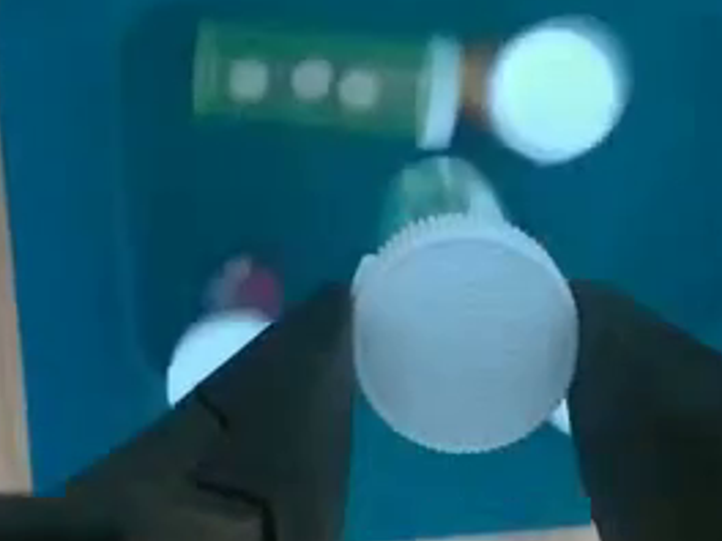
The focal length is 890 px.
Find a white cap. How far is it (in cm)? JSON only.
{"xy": [466, 312], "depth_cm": 10.0}
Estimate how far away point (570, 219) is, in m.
0.25
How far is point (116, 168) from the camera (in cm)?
22.6
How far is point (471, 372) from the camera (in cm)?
10.0
